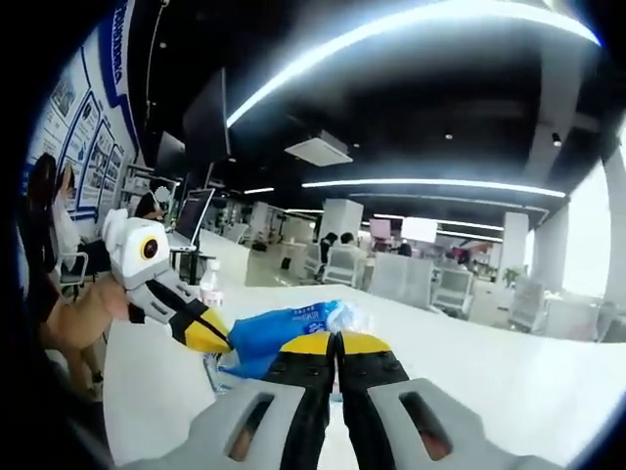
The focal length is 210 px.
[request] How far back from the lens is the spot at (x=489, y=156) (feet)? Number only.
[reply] 8.2
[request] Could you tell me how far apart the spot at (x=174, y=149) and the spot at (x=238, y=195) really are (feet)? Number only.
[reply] 13.4
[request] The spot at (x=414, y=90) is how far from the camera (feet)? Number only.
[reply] 6.0
